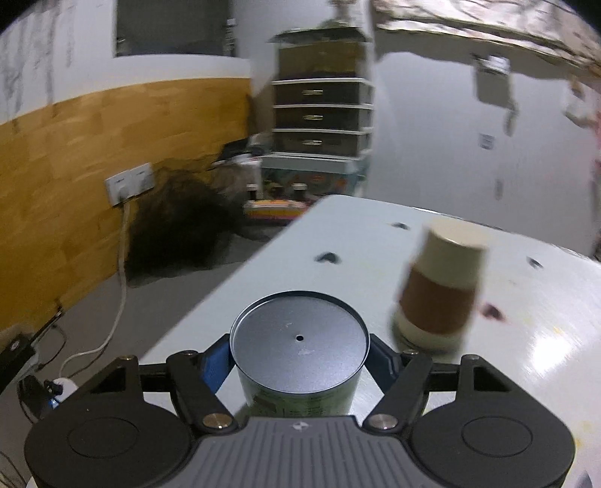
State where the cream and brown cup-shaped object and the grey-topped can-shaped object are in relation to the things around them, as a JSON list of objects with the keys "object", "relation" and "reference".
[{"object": "cream and brown cup-shaped object", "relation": "on", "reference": "white table"}, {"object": "grey-topped can-shaped object", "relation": "between", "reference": "gripper fingers"}]
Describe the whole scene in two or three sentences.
A black gripper with blue pads holds a can-shaped object with a grey top and a greenish side over a glossy white table. A blurry cream and brown cup-shaped object stands on the table behind it, along with a few small dark bits. In the background are a stack of dark drawers, a wood-panelled wall with a white power outlet, and a scuffed white wall.
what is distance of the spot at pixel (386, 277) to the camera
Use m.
0.329 m.
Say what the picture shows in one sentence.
A black gripper with blue pads is around a grey-topped, can-shaped object at a white table, with a cream and brown cup-shaped object behind it and a stack of drawers in the background.
